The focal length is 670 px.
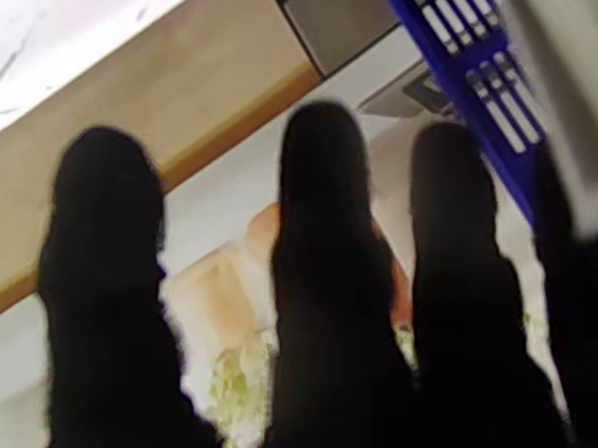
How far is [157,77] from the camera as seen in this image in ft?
1.853

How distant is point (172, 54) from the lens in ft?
1.830

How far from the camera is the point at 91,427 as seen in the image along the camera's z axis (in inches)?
3.81

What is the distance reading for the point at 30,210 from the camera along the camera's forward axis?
0.625 m

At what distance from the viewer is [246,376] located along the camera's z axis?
53.7 centimetres

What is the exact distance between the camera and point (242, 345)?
1.769 ft

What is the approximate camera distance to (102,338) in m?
0.102

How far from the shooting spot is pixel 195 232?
559 millimetres

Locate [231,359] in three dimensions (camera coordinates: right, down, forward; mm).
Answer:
(-48, 102, 543)

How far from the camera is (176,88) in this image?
0.559 meters

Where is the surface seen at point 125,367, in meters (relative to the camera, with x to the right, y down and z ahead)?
(-0.023, 0.020, 0.101)
